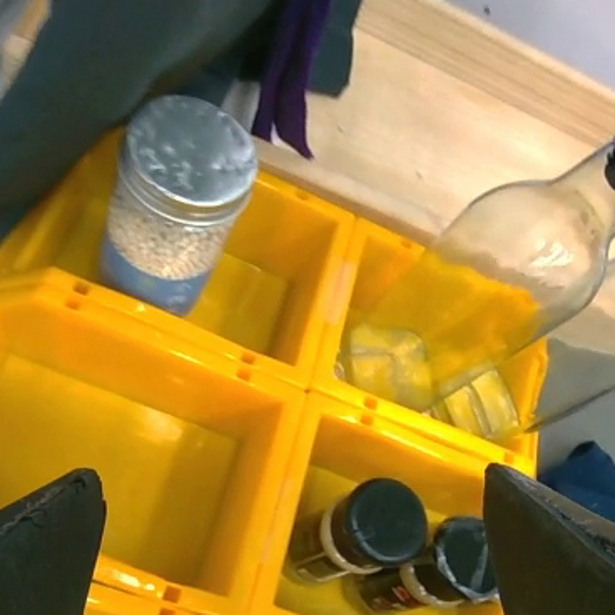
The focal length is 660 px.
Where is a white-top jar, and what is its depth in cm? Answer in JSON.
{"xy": [186, 166], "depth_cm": 26.8}
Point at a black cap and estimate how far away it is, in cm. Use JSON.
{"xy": [380, 525], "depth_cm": 29.4}
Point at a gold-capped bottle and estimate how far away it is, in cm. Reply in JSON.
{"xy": [517, 263], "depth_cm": 26.4}
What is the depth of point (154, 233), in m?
0.285
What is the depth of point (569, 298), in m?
0.270
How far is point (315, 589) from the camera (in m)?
0.382
